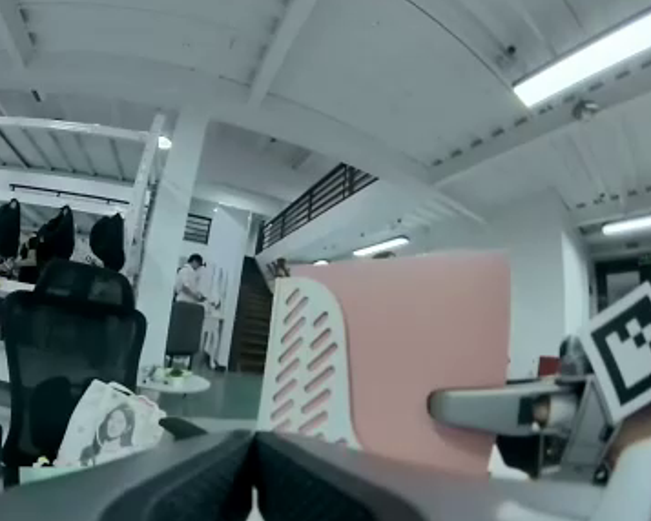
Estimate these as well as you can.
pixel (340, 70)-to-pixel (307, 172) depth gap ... 5.24 m
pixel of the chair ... (48, 357)
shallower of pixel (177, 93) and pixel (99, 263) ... pixel (99, 263)
